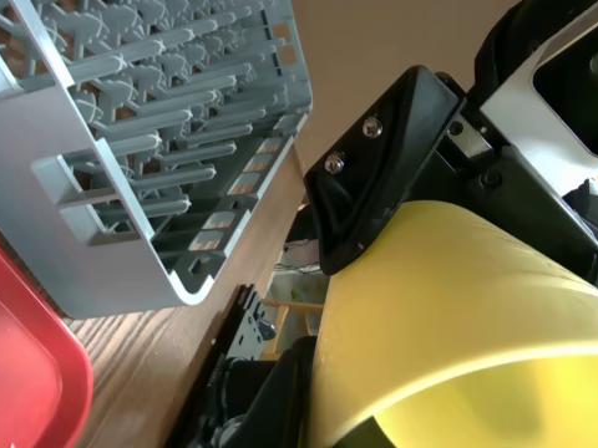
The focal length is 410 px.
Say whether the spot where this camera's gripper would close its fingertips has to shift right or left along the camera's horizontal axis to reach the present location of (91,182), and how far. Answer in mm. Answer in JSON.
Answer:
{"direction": "left", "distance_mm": 126}

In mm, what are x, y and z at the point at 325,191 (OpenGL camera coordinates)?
(9, 11, -133)

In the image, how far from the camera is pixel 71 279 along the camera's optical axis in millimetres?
276

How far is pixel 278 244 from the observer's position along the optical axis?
717 millimetres

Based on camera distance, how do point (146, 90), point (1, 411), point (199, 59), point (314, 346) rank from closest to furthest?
point (314, 346), point (1, 411), point (146, 90), point (199, 59)

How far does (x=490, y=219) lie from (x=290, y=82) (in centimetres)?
56.9

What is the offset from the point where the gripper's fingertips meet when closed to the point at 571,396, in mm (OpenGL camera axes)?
(67, -10, -4)

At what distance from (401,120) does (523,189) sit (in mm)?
57

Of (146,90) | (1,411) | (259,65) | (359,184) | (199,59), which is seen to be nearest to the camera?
(359,184)

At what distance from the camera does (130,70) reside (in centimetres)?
38.4

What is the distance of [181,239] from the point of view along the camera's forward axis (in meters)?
0.354

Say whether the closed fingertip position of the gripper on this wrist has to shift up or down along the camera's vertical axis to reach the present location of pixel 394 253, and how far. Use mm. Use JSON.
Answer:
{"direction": "up", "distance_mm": 27}

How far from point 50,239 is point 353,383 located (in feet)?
0.831

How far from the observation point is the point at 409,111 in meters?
0.117

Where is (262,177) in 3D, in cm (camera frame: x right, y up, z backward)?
(-4.1, 5.3, -46.2)

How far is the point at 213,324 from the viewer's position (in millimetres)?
491

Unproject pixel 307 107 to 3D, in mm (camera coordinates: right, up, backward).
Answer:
(14, 190, -661)

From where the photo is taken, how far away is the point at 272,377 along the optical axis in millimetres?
77

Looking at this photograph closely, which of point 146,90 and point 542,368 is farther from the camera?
point 146,90

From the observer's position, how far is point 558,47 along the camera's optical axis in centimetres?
12.7

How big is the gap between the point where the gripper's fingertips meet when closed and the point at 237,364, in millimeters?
387

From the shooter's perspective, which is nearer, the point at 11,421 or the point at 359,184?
the point at 359,184

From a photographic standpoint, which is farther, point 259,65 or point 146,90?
point 259,65

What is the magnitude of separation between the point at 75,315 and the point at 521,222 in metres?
0.298

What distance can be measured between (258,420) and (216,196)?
0.375 m

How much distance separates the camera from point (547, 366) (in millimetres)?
104

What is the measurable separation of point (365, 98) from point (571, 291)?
2.451 feet
